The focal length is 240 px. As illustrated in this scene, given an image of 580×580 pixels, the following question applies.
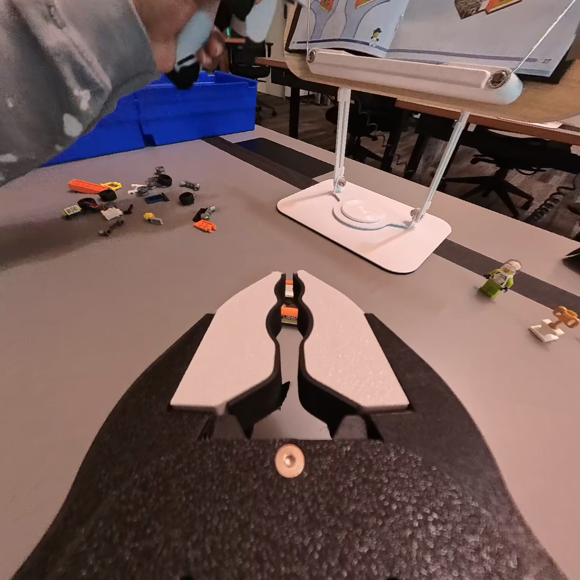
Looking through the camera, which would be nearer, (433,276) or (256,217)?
(433,276)

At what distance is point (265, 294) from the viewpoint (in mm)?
107

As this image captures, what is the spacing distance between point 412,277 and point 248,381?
26.5cm

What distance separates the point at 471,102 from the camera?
21.1 centimetres

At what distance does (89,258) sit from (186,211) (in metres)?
0.136

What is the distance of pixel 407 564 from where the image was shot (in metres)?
0.038

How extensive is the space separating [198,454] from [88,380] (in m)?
0.192

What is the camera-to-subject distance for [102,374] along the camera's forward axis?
18.8 cm

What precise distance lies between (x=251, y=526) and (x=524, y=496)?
0.667ft

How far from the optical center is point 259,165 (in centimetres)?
49.6

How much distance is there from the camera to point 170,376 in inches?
2.80

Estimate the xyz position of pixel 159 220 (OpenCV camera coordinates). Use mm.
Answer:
(-175, -94, 327)

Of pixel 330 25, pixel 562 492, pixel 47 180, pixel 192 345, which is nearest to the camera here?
pixel 192 345

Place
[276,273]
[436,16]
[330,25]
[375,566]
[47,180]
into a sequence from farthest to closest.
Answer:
[47,180] > [330,25] > [436,16] > [276,273] > [375,566]

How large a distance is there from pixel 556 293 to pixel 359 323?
33.1 cm

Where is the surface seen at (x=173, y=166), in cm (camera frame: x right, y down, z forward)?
(-22.5, -23.9, 47.1)

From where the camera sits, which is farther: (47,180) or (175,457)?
(47,180)

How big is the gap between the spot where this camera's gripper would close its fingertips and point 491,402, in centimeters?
18.7

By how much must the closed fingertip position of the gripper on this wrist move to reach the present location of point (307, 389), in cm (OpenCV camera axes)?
(0.5, 3.7, -7.3)

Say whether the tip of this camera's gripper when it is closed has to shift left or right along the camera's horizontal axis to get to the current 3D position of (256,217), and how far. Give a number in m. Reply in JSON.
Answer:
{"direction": "left", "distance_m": 0.050}

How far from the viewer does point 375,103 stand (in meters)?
1.538

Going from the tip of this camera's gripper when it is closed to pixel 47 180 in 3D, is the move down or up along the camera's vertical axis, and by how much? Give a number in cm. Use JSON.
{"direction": "up", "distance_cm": 17.3}

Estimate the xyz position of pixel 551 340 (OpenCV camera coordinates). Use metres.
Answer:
(0.246, 0.048, 0.229)

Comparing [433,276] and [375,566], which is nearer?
[375,566]

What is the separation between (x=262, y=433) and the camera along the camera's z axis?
0.166 meters

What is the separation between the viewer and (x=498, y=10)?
0.186 metres

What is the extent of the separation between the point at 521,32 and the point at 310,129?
3745mm
